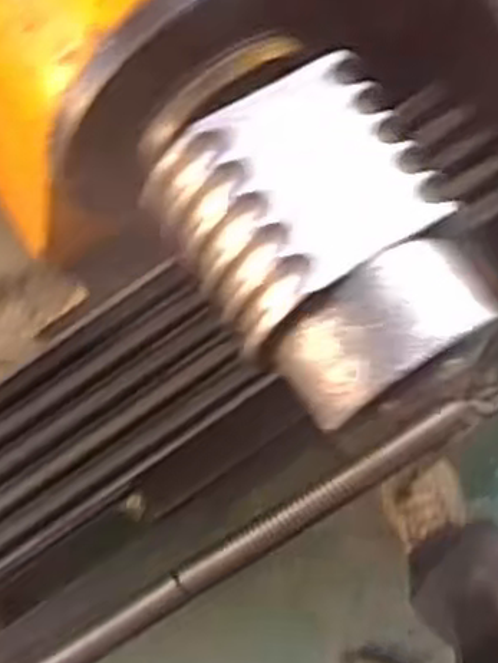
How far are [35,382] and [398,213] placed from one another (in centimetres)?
16.6

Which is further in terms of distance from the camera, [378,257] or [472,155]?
[472,155]

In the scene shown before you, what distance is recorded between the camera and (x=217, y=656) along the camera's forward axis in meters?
1.482

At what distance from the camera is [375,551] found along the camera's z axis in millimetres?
1415

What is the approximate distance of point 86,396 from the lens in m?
0.398

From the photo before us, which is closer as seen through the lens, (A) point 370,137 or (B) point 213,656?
(A) point 370,137

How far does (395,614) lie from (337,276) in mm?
1184

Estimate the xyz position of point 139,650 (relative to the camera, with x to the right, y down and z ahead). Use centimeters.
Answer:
(-16.8, 48.8, 148.4)

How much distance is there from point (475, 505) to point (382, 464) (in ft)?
3.577

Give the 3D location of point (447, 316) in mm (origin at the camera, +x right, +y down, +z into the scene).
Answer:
(62, -5, 307)

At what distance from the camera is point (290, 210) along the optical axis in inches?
12.18

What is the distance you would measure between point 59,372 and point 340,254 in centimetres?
14.4

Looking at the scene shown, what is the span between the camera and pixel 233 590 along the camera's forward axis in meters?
1.478

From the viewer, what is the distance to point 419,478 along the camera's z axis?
4.506 ft

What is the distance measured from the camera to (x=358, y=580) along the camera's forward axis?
1.419 meters

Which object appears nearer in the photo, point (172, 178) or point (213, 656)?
point (172, 178)

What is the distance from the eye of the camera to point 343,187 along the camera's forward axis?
31.2cm

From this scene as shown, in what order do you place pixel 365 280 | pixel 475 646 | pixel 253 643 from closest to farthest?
pixel 365 280 → pixel 475 646 → pixel 253 643

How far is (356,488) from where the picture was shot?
39.0 cm

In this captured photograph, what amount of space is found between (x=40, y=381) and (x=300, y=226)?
0.142m

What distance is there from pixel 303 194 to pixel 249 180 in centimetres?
1.8

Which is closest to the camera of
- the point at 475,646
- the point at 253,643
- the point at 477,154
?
the point at 477,154

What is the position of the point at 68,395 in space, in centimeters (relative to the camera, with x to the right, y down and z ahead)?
(-7.2, 2.6, 39.7)
